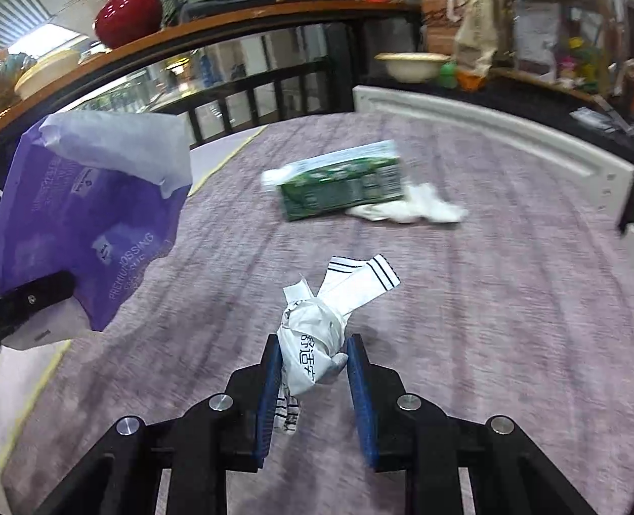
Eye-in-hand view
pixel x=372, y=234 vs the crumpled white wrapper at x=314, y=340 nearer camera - the crumpled white wrapper at x=314, y=340
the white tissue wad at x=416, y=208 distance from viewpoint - 27.2 centimetres
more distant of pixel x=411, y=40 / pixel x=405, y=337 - pixel x=411, y=40
